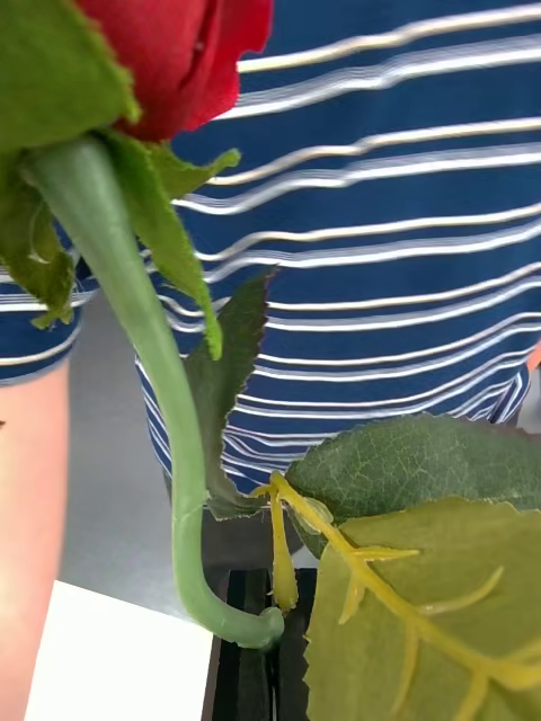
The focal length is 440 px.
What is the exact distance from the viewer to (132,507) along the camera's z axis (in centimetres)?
132.0

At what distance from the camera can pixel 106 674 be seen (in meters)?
0.393

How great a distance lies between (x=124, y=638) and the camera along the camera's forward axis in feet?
1.359

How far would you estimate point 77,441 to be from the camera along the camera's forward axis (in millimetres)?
1501

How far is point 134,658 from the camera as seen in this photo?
40.1 centimetres

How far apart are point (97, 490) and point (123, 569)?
273 mm

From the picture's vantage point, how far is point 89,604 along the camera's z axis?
1.434 feet

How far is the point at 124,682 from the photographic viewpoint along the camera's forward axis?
1.273 feet

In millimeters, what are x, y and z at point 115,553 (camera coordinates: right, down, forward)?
(-414, 532, 1221)

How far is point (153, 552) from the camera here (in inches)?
48.09

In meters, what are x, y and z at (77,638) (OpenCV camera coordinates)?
(-0.178, 0.262, 0.415)

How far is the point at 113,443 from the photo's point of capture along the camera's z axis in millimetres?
1489

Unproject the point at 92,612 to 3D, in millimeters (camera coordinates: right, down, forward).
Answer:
(-169, 247, 432)
